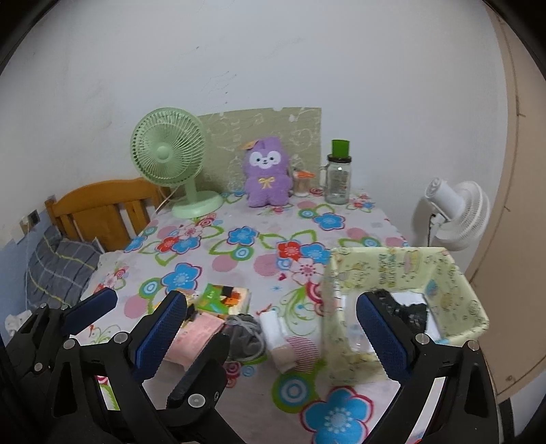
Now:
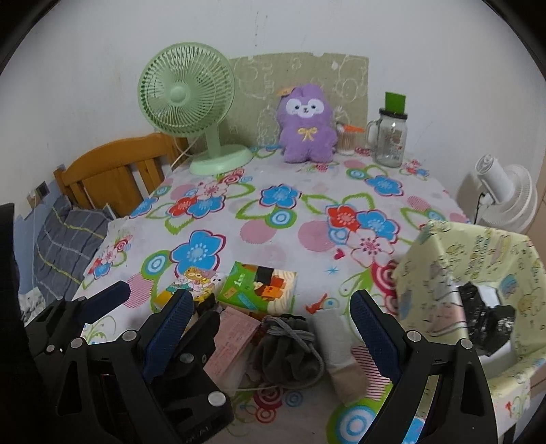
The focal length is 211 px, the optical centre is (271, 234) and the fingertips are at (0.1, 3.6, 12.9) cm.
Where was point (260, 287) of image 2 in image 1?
[224, 299]
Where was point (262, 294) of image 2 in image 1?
[225, 303]
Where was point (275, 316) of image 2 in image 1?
[233, 314]
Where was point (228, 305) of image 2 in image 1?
[203, 311]
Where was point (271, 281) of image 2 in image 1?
[231, 294]
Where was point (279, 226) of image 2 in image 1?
[241, 259]
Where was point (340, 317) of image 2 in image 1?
[279, 318]
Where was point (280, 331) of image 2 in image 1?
[235, 322]
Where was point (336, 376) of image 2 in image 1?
[275, 354]
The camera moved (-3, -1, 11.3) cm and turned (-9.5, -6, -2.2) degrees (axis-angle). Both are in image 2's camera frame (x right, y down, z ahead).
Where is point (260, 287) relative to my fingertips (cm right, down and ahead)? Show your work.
Match in image 1: (224, 299)
Lens distortion: too large to triangulate
Estimated depth ≈ 20.9 cm
Right of the camera ≈ -1.1 cm
Down from the camera ≈ 5.4 cm
Offset = (right, down, depth) − fingertips = (-1.1, 5.4, 20.9) − (0.1, 3.6, 12.9) = (-1.2, 1.8, 8.0) cm
Between the fingers? no
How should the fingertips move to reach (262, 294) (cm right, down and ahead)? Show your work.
Match in image 1: (225, 303)
Lens distortion: too large to triangulate
Estimated depth ≈ 20.2 cm
Right of the camera ≈ -0.8 cm
Down from the camera ≈ 6.0 cm
Offset = (right, down, depth) − fingertips = (-0.8, 6.0, 20.2) − (0.1, 3.6, 12.9) = (-0.9, 2.4, 7.3) cm
Between the fingers? no
